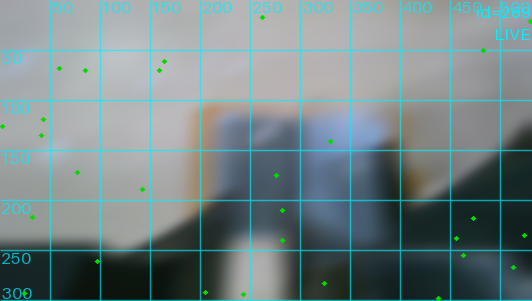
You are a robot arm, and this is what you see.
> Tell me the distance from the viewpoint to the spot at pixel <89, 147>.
200 millimeters
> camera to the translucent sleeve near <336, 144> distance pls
184 millimeters
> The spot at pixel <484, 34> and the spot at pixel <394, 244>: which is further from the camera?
the spot at pixel <484, 34>
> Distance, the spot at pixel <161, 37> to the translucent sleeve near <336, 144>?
153 millimeters
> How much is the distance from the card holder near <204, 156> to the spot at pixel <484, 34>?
260 millimeters
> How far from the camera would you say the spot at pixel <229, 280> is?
214 millimeters
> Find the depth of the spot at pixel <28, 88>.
195 millimeters
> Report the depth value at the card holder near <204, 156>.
209 millimeters
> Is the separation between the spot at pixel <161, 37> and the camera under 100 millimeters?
no
